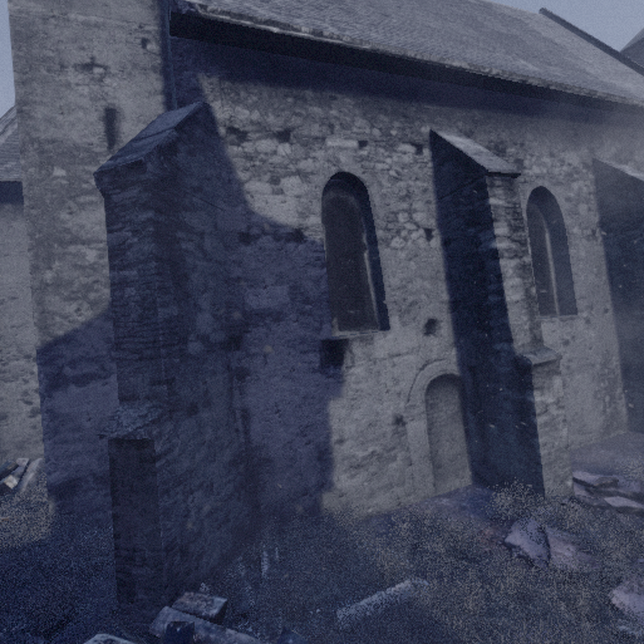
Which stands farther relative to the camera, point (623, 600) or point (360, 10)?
point (360, 10)

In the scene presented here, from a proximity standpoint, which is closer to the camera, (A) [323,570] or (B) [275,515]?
(A) [323,570]

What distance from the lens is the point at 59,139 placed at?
723 centimetres

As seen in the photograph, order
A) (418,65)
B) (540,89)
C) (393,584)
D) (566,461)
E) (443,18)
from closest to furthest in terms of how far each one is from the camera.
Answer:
(393,584) < (566,461) < (418,65) < (540,89) < (443,18)

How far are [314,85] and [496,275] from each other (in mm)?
4108

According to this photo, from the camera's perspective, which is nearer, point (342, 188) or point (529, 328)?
point (529, 328)

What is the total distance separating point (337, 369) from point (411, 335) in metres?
1.42

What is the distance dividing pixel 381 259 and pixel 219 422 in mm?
3465

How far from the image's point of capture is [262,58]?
5.98 m

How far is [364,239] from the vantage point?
678 centimetres

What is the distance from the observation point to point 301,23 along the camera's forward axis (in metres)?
6.71

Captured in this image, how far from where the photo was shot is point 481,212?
601 centimetres

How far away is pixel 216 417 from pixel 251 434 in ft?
2.41

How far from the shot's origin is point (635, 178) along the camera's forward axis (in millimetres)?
7573

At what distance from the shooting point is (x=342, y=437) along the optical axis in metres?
6.14

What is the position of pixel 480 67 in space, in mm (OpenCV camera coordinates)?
(2747, -4409, 6622)

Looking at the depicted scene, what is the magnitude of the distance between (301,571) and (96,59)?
29.5 feet

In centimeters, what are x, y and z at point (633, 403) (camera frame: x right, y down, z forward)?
(669, 175, 823)

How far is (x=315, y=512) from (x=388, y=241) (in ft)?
14.1

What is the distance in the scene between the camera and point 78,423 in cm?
709

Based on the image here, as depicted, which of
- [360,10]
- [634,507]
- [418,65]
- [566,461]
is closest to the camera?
[634,507]

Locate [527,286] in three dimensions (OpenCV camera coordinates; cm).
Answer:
(317, -54, 594)

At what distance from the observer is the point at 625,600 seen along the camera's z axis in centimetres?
366
